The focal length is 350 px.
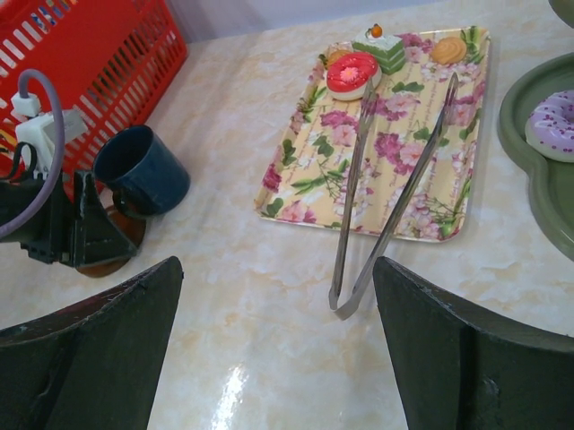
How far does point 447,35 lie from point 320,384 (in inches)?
16.99

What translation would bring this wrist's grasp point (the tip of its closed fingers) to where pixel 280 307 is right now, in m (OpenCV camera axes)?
(-0.003, 0.065, 0.184)

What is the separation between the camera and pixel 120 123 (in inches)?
21.94

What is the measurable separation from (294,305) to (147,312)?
0.23 m

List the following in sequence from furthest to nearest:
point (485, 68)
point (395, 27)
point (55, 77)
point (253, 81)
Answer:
point (253, 81) > point (395, 27) > point (55, 77) > point (485, 68)

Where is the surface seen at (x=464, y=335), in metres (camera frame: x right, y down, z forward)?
(0.039, 0.026, 0.077)

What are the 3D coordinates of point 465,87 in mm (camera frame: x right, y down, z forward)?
(200, -146, 388)

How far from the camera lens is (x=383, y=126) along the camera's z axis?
1.306 feet

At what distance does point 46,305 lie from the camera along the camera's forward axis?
0.45 m

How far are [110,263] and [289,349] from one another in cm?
25.6

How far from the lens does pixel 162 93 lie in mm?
631

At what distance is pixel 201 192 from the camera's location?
1.506 feet

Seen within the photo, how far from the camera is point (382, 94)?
0.43m

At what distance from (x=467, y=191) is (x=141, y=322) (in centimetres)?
29.2

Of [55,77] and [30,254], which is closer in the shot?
[30,254]

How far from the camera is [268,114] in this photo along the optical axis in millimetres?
495

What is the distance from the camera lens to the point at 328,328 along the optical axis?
30.7 cm

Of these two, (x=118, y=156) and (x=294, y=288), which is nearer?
(x=294, y=288)

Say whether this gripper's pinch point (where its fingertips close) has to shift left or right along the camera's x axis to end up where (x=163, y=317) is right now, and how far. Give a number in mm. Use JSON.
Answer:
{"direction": "left", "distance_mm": 40}

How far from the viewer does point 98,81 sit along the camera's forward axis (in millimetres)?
506

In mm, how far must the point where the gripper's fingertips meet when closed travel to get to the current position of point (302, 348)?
183

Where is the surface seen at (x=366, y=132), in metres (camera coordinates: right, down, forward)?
(0.088, -0.095, 0.389)

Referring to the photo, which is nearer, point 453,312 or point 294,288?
point 453,312

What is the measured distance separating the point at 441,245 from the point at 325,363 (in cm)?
14.3

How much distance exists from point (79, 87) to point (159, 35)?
194 mm

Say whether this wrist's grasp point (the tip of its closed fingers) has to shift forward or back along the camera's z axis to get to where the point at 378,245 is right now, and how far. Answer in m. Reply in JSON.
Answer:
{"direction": "forward", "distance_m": 0.155}

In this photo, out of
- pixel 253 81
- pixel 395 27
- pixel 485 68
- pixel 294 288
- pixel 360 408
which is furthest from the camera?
pixel 253 81
